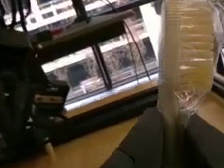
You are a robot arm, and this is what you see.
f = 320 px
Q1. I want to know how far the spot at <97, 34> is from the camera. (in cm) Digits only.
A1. 105.8

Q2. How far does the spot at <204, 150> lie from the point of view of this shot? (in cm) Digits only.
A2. 7.2

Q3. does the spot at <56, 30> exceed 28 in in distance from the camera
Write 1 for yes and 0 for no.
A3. 1

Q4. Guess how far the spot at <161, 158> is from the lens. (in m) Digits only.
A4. 0.072

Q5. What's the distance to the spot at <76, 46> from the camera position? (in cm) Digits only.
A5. 103.3

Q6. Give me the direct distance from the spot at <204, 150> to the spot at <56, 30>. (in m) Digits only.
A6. 1.125

